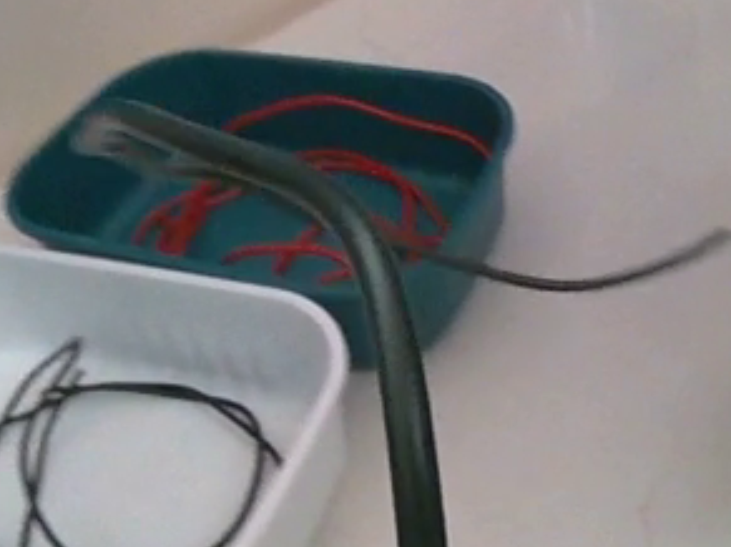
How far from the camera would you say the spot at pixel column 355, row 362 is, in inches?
17.8
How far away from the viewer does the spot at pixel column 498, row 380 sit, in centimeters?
44.2
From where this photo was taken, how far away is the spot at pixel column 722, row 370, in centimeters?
42.4
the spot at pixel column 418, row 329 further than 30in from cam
No
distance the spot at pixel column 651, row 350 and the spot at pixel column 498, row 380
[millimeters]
71
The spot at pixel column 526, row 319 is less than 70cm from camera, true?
Yes
